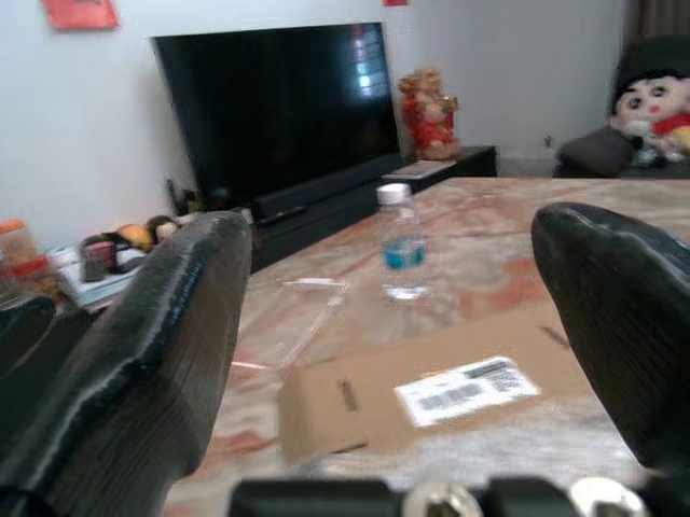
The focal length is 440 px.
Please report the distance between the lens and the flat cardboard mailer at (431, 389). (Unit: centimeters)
34.7 cm
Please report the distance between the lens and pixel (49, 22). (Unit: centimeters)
128.2 cm
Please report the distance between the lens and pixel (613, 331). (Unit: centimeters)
7.2 cm
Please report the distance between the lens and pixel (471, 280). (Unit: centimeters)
53.8 cm
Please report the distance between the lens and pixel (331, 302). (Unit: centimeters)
55.0 cm
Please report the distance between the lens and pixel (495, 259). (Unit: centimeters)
58.3 cm
